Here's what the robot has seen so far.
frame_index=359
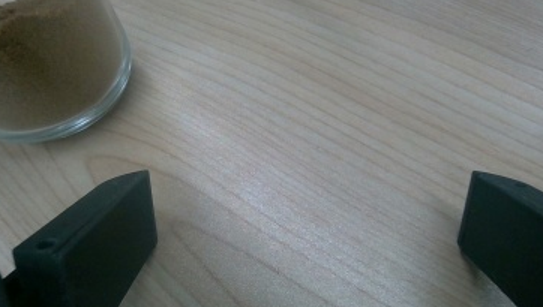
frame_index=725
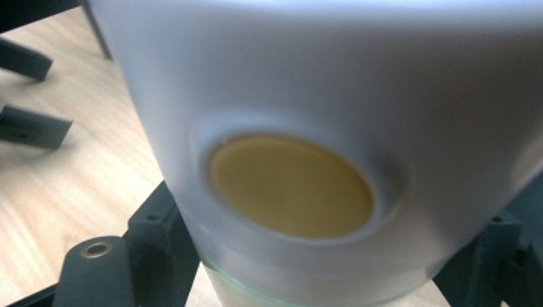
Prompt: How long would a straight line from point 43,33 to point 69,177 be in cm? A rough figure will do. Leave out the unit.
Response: 20

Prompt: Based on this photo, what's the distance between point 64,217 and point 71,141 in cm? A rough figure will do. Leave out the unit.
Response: 6

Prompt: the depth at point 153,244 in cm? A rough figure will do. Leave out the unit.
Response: 7

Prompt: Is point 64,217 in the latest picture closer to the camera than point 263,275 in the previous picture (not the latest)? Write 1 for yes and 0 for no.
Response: 0

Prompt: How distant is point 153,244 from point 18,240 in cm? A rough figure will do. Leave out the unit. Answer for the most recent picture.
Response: 16

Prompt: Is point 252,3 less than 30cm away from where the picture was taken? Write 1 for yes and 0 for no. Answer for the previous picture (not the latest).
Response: 1

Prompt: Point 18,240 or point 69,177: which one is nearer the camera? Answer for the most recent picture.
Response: point 18,240

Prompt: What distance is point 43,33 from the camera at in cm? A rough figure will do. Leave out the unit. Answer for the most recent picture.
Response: 33

